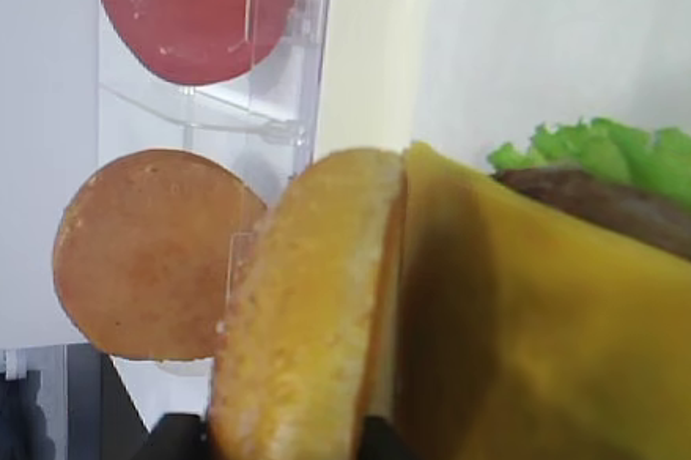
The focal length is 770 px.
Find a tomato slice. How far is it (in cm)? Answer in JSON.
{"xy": [192, 5], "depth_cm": 30.5}
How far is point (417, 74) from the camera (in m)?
0.240
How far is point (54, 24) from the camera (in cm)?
70.8
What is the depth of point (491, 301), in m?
0.144
